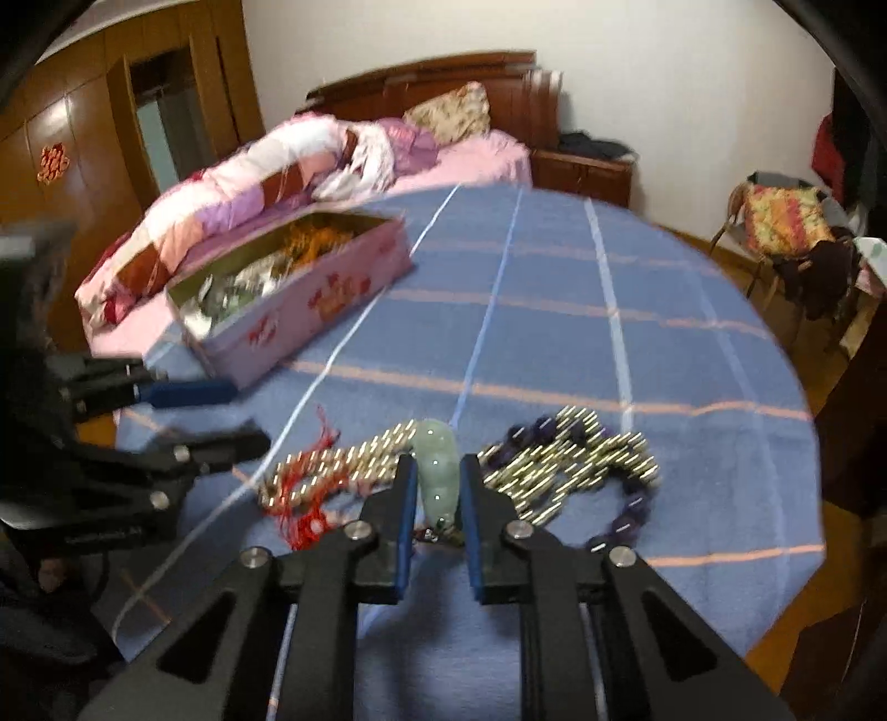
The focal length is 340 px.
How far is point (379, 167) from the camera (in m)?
0.992
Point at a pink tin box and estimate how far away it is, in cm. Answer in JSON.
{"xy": [250, 341], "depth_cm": 19.7}
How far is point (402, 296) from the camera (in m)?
0.264
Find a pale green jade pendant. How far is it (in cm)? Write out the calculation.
Location: (436, 451)
Edge pixels: (430, 419), (448, 528)
Apparent size = sqrt((448 - 430)^2 + (528 - 419)^2) = 110 px
Actual size ≈ 4.1 cm
Depth = focal length * actual size / apparent size = 340 * 4.1 / 110 = 12.7 cm
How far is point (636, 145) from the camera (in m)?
1.315
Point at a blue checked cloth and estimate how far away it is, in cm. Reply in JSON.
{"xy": [537, 301], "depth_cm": 23.9}
